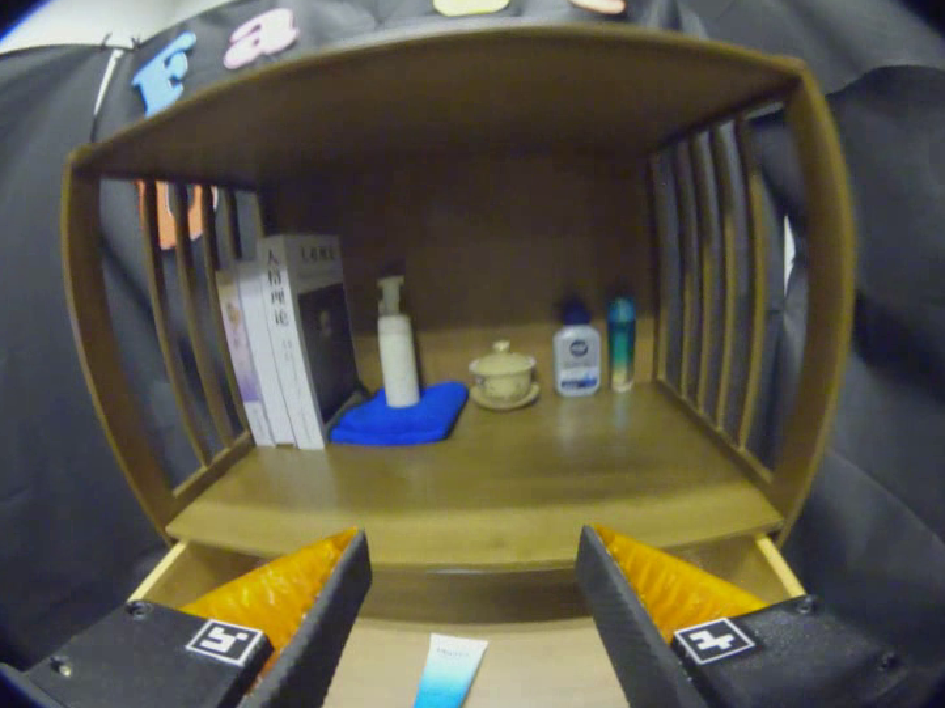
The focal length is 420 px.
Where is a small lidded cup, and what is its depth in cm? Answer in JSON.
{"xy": [503, 373], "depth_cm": 49.7}
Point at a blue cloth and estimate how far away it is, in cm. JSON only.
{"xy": [402, 418], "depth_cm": 47.3}
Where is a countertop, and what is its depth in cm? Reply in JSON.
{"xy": [482, 480], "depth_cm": 36.3}
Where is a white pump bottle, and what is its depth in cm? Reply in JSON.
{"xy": [397, 343], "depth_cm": 51.9}
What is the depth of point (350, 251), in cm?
52.4
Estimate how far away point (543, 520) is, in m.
0.299
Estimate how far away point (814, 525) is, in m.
0.581
